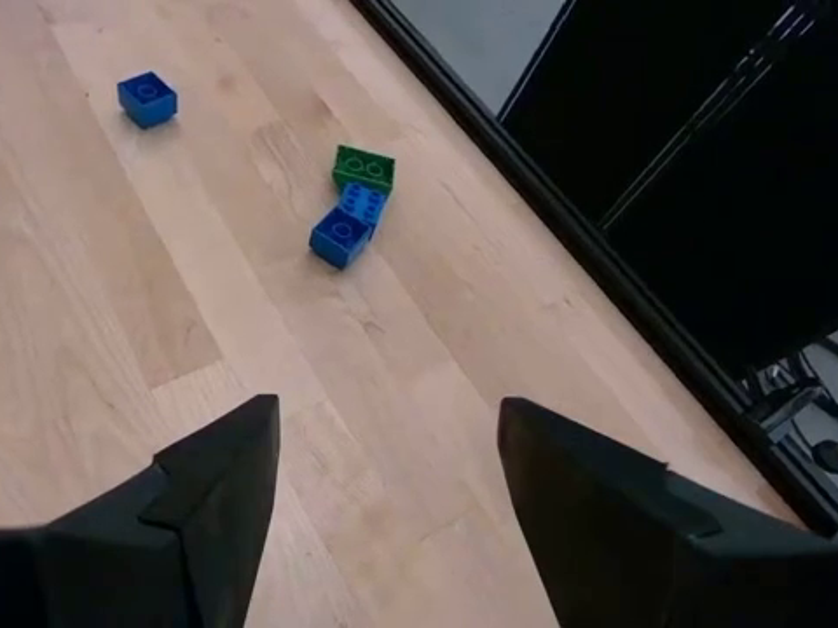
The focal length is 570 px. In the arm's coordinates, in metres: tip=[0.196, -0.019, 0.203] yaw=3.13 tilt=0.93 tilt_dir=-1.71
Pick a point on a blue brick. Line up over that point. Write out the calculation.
Blue brick: at (145, 98)
Where the gripper would land: (296, 577)
Offset right in the image ≈ -0.132 m
Offset up in the image ≈ 0.324 m
Image right, in the arm's axes = (cos(yaw), sin(yaw)) = (cos(3.13), sin(3.13)) = (-1.000, 0.012)
Image up, in the arm's axes = (-sin(yaw), cos(yaw)) = (-0.012, -1.000)
Move = offset right × image right + offset up × image up = -0.132 × (-1.000, 0.012) + 0.324 × (-0.012, -1.000) = (0.128, -0.326) m
Target = tip + move = (0.196, -0.019) + (0.128, -0.326) = (0.324, -0.345) m
Length of the move = √(0.128² + (-0.326)²) = 0.350 m
Lined up before the move (within 0.02 m)? 0.350 ≥ 0.02, so no
